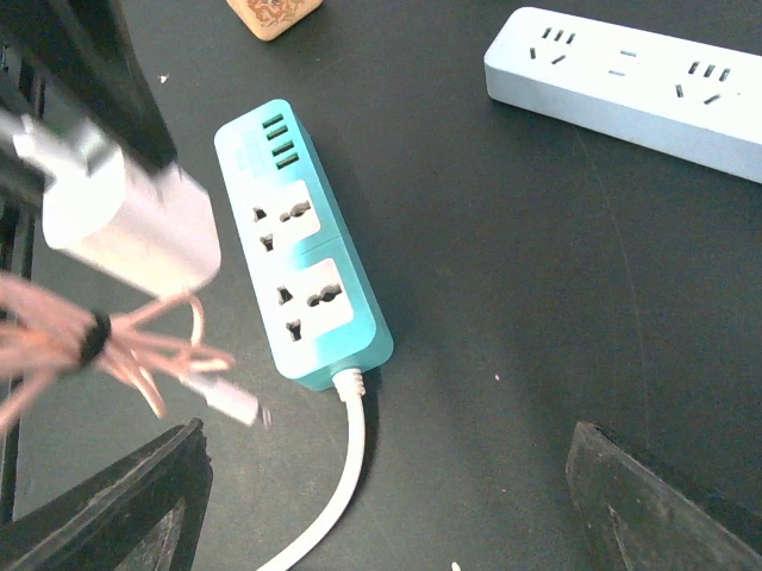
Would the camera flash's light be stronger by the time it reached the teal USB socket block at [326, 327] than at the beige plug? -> Yes
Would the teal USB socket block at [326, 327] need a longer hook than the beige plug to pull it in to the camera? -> No
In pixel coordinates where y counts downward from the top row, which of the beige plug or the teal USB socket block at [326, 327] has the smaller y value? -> The beige plug
